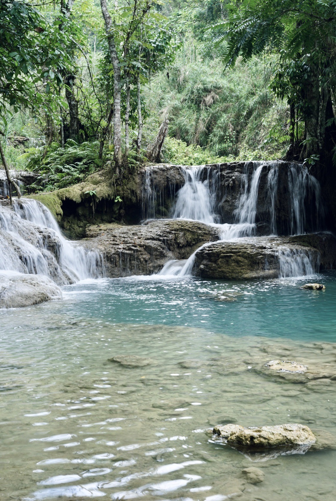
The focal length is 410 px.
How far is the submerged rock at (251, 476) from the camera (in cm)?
216.0
